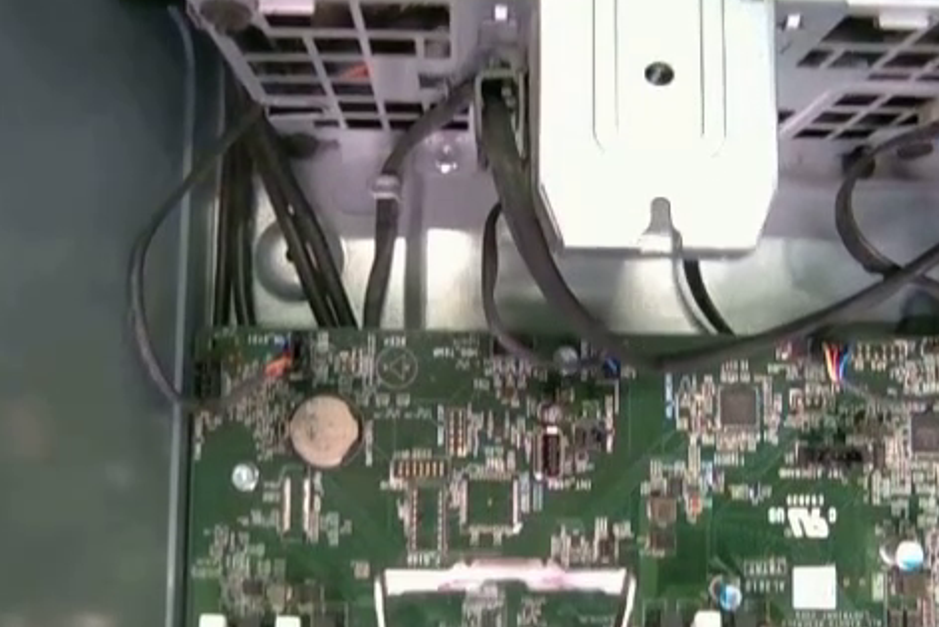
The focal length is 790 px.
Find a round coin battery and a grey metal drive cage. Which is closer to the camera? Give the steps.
Round coin battery: at (325, 432), depth ~ 22.8 cm
Grey metal drive cage: at (659, 102), depth ~ 15.8 cm
Depths: 15.8 < 22.8
Closer: grey metal drive cage
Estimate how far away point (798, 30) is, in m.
0.175
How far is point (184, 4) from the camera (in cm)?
21.3
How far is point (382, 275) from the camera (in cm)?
25.2
